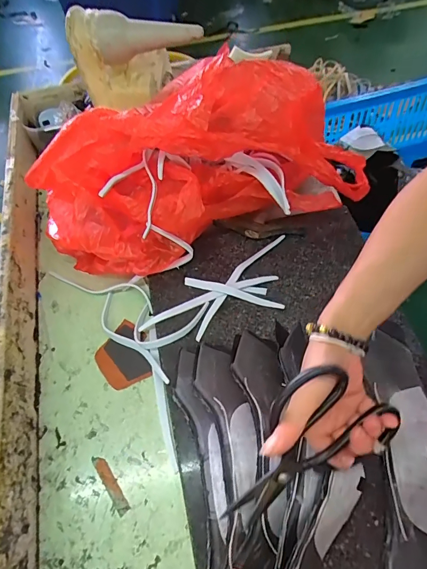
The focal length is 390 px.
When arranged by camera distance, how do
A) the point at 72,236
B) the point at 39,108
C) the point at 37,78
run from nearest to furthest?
the point at 72,236 → the point at 39,108 → the point at 37,78

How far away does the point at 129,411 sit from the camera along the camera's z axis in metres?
0.514

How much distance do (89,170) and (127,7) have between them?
223.9cm

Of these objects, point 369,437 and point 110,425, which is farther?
point 110,425

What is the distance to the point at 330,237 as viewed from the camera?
59.5 centimetres

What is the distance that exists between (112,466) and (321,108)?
55.7cm

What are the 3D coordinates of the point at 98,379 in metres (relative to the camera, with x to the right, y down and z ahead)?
(-0.160, 0.132, 0.538)

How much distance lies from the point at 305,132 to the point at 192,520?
0.503 m

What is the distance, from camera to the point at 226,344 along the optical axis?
52.0 cm

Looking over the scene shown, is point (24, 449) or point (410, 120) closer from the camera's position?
point (24, 449)

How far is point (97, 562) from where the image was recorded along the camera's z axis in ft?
1.427

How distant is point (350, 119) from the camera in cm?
100.8

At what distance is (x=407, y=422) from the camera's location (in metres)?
0.431

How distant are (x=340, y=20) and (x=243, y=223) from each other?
2416mm

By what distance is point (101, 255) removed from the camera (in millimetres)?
519

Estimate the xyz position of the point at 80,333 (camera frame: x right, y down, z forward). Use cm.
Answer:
(-19.8, 7.3, 57.5)

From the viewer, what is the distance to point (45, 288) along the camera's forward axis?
0.614 meters

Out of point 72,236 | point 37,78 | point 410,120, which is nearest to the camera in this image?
point 72,236

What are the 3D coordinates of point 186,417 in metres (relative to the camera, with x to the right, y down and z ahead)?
(-0.033, 0.161, 0.469)

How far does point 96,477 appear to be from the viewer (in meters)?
0.478

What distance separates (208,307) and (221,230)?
0.139m

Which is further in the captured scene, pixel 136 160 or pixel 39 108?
pixel 39 108

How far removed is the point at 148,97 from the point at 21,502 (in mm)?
591
